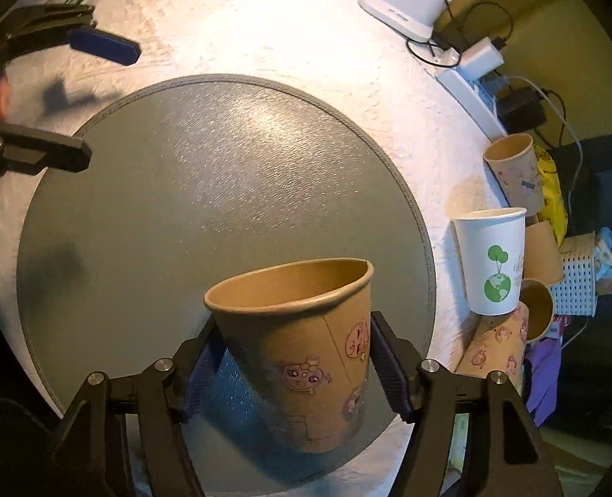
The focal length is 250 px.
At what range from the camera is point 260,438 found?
0.130 metres

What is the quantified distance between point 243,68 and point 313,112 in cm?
6.3

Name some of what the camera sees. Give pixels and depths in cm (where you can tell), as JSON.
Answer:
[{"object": "round grey mat", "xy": [177, 186], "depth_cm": 12.6}, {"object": "green globe", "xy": [497, 288], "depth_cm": 15.3}, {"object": "white basket", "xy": [578, 276]}]

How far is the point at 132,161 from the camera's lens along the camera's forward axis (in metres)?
0.117

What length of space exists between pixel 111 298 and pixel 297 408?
0.377ft

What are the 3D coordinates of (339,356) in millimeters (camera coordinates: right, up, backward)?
(11, -36, -78)

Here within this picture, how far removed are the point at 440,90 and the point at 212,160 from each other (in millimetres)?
262

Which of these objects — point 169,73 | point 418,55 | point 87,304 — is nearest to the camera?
point 87,304

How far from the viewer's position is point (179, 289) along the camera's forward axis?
0.406ft

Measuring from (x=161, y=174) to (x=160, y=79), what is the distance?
77 millimetres

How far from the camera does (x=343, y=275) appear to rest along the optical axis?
0.398 ft

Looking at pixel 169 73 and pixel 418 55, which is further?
pixel 418 55

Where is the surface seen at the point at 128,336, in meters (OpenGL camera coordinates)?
(-0.100, -0.050, -0.110)

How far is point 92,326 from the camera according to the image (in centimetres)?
10.3

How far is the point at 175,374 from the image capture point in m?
0.067

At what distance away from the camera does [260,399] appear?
0.086 meters

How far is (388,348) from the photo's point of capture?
84 millimetres

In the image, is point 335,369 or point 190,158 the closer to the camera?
point 335,369
